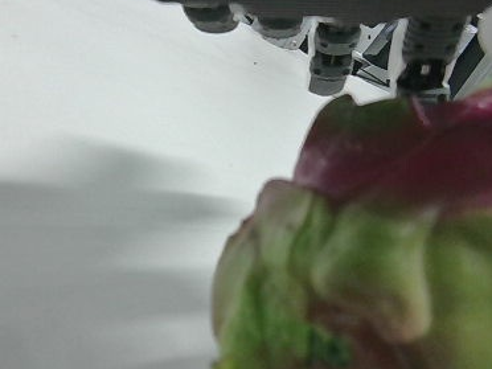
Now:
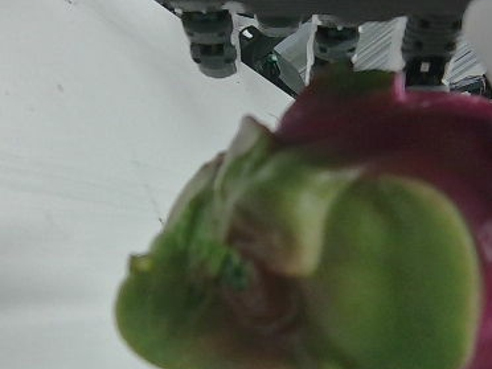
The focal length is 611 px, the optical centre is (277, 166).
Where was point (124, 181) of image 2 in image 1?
hidden
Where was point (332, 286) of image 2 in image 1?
moved
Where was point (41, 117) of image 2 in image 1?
hidden
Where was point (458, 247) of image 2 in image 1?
moved
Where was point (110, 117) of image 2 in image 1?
hidden
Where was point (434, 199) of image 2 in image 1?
moved
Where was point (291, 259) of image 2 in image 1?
moved
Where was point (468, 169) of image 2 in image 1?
moved
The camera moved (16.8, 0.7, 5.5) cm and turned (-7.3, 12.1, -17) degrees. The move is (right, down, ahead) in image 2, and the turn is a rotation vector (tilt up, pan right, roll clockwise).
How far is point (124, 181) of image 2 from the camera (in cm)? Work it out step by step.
Same point in image 1: hidden, so can't triangulate
Depth ≈ 52.4 cm
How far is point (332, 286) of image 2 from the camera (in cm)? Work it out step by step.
Same point in image 1: it moved, so can't triangulate
Depth ≈ 9.7 cm
